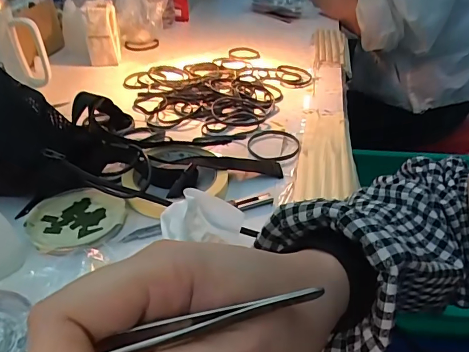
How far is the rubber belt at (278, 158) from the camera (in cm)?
48.0
